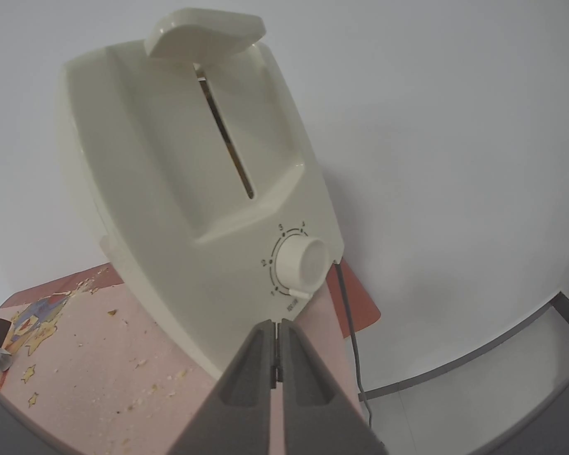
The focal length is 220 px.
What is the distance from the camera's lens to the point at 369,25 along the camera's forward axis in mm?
183

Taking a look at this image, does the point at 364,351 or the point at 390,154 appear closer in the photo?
the point at 390,154

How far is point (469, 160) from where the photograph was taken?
25.3 cm

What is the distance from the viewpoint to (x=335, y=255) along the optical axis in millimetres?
150

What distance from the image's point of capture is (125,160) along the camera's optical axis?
57mm

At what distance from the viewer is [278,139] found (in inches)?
4.40

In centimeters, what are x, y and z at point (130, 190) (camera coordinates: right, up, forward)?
(-5.0, 1.1, 5.9)

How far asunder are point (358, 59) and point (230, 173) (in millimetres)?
239

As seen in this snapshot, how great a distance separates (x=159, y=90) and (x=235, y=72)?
43mm

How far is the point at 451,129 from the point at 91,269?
26.94 inches

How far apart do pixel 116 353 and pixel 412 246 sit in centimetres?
40.5

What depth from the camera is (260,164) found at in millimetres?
103

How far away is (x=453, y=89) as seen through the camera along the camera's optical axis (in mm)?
210

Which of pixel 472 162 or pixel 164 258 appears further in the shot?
pixel 472 162

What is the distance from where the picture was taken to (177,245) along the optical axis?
7.1cm

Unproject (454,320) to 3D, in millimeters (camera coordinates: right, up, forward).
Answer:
(414, -234, 425)

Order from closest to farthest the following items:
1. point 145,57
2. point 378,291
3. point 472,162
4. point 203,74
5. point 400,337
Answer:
point 145,57
point 203,74
point 472,162
point 378,291
point 400,337

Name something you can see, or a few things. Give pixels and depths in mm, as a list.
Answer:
- lever (206, 33): 56 mm
- dial (298, 265): 99 mm
